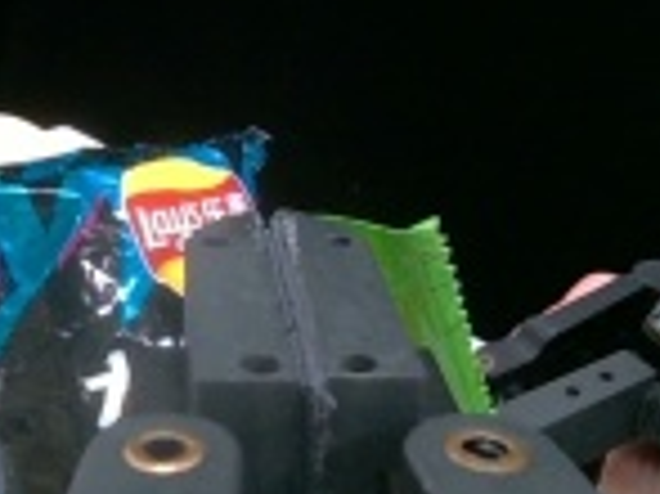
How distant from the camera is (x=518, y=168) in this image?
1.250 m

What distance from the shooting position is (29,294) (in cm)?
28.4

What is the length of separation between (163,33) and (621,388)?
4.085 feet

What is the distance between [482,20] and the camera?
1.221m

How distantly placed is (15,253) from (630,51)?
101.0cm

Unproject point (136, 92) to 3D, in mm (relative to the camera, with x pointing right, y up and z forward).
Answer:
(-294, 233, 1439)

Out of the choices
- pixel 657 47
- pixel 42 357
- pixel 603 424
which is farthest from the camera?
pixel 657 47

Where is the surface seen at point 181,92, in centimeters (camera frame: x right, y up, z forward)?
(-22.1, 22.7, 140.9)

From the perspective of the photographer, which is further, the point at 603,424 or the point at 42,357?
the point at 42,357

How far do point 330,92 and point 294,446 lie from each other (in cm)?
126.0

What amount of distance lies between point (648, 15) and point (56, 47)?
2.772 ft

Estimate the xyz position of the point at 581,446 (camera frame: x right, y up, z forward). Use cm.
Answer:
(5.7, -4.6, 23.9)

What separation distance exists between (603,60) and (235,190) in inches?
36.69

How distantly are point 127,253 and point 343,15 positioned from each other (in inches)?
41.10

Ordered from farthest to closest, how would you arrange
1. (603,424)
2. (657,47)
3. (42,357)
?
(657,47) → (42,357) → (603,424)

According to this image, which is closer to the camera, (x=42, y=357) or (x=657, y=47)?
(x=42, y=357)

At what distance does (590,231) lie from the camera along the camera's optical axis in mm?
1239

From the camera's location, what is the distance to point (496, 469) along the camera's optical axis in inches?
2.86

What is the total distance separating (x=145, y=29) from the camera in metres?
1.408

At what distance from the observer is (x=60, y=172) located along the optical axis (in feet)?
0.969

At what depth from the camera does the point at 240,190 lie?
0.340 meters

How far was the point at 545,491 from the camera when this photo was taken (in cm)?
7.1

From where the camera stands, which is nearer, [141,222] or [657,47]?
[141,222]
